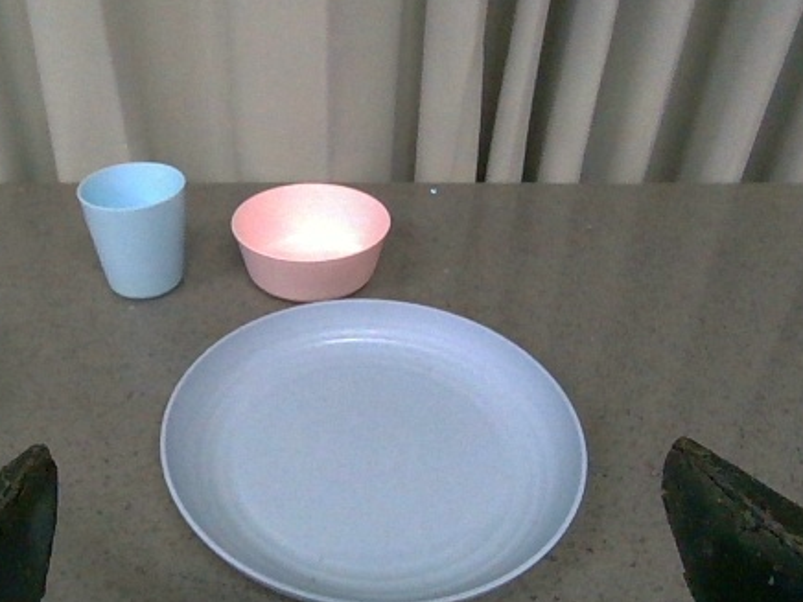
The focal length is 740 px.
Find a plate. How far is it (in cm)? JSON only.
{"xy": [376, 455], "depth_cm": 40.9}
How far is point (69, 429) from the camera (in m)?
0.439
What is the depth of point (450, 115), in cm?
68.0
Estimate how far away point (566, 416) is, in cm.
39.9
